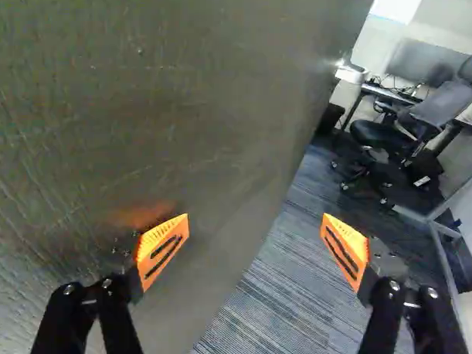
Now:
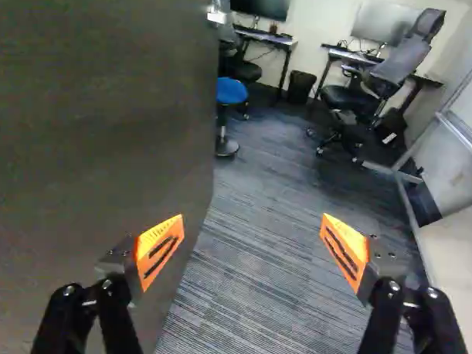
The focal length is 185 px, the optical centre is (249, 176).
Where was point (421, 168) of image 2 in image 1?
[458, 221]
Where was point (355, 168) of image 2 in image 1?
[385, 211]
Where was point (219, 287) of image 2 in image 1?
[221, 341]
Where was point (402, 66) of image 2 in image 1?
[445, 109]
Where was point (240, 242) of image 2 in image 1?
[250, 285]
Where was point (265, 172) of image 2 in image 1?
[284, 204]
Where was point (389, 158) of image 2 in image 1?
[424, 205]
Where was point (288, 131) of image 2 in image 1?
[311, 161]
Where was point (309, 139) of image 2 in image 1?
[333, 172]
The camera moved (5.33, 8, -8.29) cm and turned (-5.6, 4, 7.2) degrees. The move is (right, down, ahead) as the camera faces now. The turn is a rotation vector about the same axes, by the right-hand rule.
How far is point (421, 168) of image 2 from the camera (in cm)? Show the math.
Same point in image 1: (458, 221)
Lens distortion: too large to triangulate
Depth by eye ≈ 175.4 cm
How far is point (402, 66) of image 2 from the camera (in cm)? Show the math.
Same point in image 1: (445, 109)
Lens distortion: too large to triangulate
Depth by eye ≈ 144.4 cm
